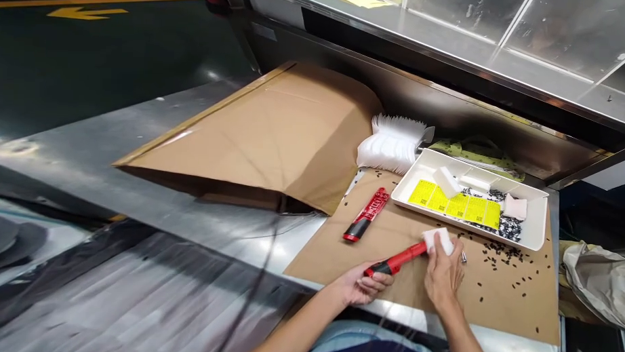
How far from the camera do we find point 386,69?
535 mm

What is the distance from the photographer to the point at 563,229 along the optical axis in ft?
2.797

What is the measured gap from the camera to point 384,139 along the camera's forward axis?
573 mm

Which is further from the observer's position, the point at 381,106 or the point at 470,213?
the point at 381,106

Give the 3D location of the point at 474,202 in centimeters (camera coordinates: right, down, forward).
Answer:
(38.0, 11.2, 50.2)

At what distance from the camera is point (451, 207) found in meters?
0.516

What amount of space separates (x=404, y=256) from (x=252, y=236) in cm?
29.7

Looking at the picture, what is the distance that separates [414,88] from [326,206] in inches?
17.38

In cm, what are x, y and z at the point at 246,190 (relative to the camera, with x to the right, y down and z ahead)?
(-12.4, 3.6, 65.2)

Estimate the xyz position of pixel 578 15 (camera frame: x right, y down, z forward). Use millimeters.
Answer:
(361, -329, 156)

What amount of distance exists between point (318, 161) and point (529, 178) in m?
0.650

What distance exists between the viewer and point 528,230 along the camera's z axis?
41.5cm

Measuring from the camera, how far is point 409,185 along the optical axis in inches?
22.47

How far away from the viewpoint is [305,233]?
1.867 feet

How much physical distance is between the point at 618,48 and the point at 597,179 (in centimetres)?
49.8

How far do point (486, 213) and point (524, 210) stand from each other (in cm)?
11.1

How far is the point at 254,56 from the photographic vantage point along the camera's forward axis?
84.9 cm

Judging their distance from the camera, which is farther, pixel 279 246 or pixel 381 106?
pixel 381 106

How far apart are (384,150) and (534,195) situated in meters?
0.442

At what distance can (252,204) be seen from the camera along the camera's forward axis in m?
0.632
